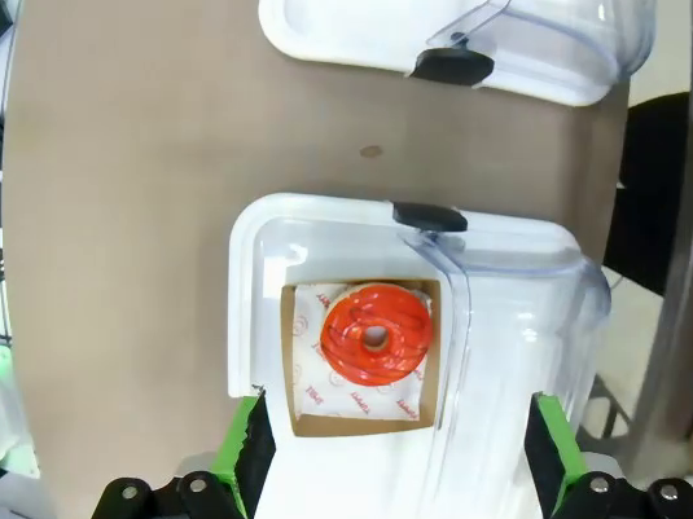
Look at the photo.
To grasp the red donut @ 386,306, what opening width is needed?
Best guess: 0.092 metres.

